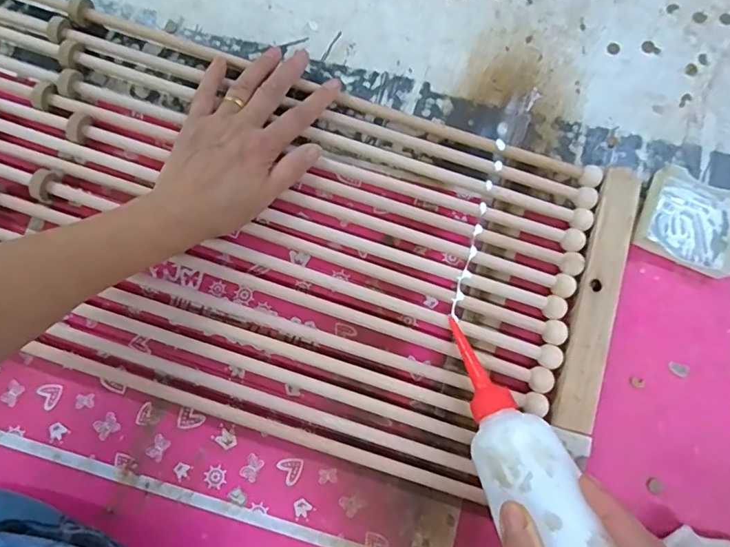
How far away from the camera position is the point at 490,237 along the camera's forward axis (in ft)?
1.41

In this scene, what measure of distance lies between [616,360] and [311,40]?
0.37 m

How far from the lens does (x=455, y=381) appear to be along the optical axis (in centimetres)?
40.7

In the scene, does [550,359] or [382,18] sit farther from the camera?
[382,18]

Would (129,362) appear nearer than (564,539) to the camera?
No

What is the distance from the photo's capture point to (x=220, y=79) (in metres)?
0.41

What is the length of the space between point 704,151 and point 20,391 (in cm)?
60.1

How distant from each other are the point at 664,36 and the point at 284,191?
368mm

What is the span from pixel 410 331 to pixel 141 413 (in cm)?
22.3

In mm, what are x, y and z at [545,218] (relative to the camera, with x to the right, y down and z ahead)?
(148, -47, 437)

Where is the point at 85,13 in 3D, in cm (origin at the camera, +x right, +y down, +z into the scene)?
(-24.8, -23.1, 41.7)

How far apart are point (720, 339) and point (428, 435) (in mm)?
245

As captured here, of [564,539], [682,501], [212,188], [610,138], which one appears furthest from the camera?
[610,138]

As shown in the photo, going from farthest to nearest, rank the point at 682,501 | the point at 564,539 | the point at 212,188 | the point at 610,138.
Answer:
the point at 610,138
the point at 682,501
the point at 212,188
the point at 564,539

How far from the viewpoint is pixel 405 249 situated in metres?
0.43

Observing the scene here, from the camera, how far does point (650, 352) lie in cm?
42.7

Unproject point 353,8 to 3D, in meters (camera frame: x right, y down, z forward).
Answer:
(-0.012, -0.243, 0.457)

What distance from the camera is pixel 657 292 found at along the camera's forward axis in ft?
1.42

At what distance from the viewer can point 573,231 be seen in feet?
1.39

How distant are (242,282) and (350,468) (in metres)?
0.17

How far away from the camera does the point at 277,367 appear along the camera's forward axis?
1.306 feet

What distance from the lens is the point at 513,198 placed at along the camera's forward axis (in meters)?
0.43
